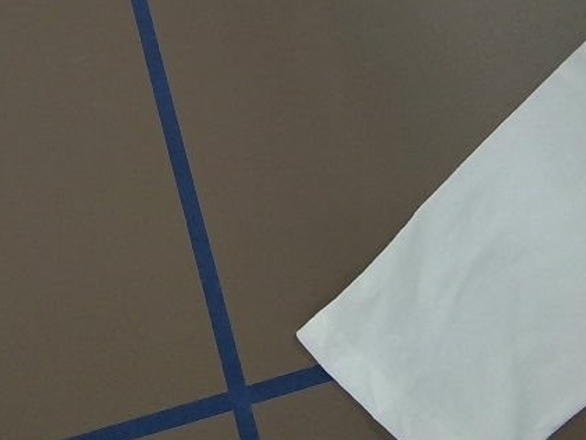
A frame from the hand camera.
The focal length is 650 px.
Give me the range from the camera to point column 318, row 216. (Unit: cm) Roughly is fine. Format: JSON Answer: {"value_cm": 37}
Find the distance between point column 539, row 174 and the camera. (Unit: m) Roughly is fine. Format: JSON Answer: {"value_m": 0.39}
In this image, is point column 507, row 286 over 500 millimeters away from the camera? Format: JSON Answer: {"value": false}
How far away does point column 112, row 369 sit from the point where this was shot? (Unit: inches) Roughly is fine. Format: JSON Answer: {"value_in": 14}
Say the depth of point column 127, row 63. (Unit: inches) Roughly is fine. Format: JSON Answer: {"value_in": 15}
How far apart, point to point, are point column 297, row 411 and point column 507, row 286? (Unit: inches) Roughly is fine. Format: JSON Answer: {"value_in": 5}
